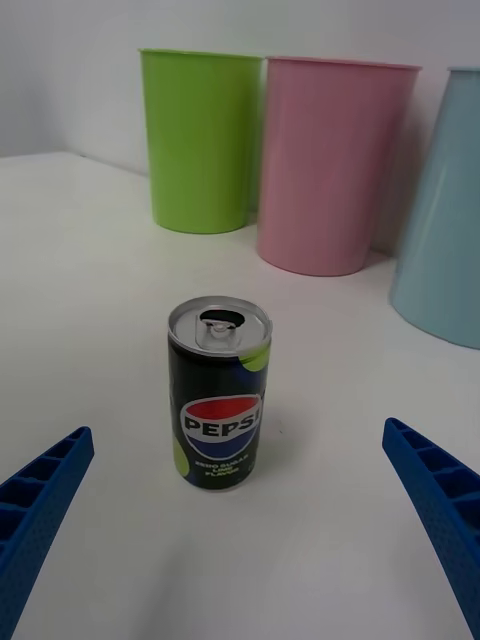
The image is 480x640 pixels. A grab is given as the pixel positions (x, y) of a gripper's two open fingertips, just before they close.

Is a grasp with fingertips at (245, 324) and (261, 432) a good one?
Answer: Yes

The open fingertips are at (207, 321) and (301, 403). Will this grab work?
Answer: Yes

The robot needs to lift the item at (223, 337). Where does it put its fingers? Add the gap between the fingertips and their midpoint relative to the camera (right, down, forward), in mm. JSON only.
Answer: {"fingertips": [[149, 365], [287, 372]], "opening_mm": 73, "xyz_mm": [-9, 25, 211]}

